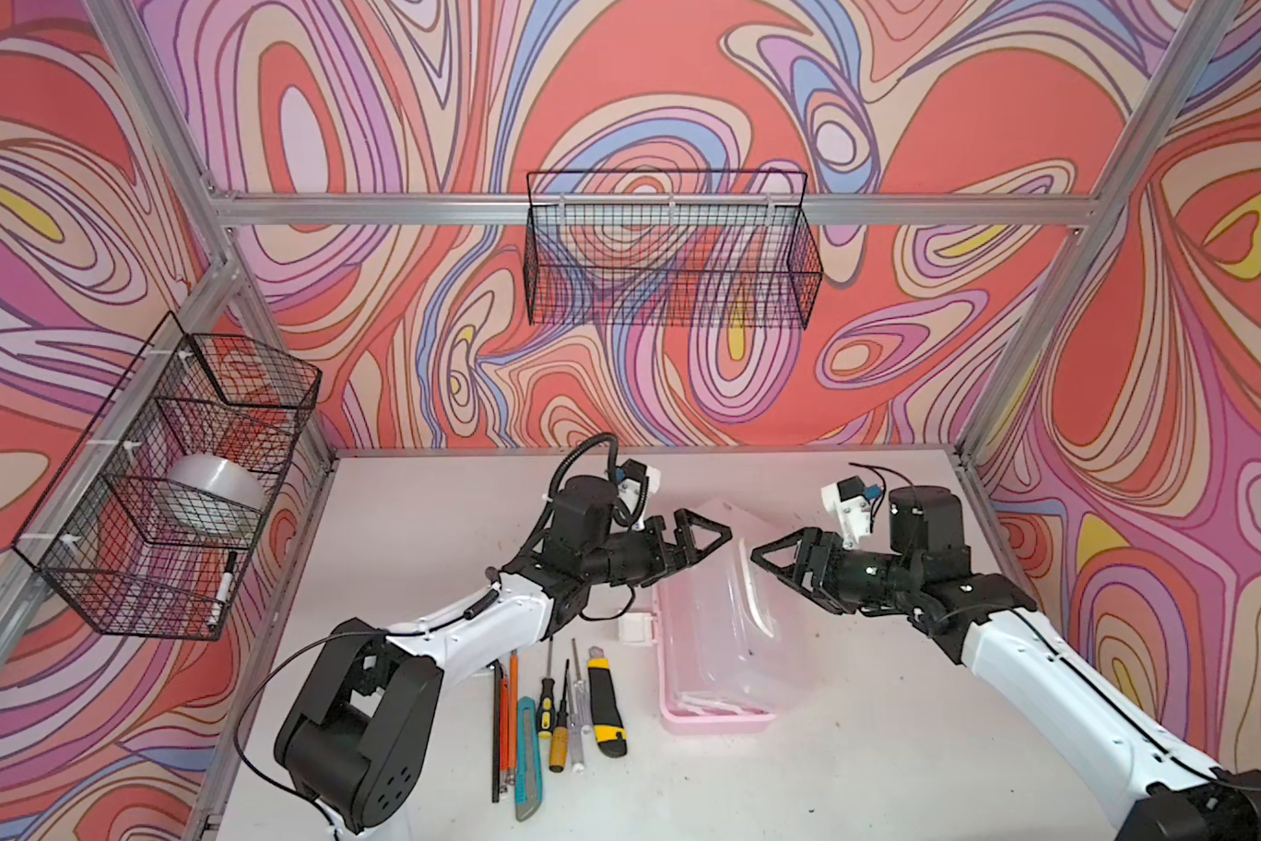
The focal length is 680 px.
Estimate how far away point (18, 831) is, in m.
0.63
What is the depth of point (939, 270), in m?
1.02
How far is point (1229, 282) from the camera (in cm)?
74.2
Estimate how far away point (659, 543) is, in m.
0.76
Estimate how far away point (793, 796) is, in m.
0.86
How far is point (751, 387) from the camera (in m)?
1.19
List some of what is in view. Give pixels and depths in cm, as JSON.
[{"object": "black yellow box cutter", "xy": [611, 735], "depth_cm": 88.7}, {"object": "teal utility knife", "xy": [528, 789], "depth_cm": 83.9}, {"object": "silver tape roll", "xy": [223, 475], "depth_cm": 75.1}, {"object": "amber handled screwdriver", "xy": [559, 750], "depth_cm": 86.6}, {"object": "black yellow screwdriver", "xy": [546, 710], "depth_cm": 89.7}]
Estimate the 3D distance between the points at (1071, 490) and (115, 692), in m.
1.28
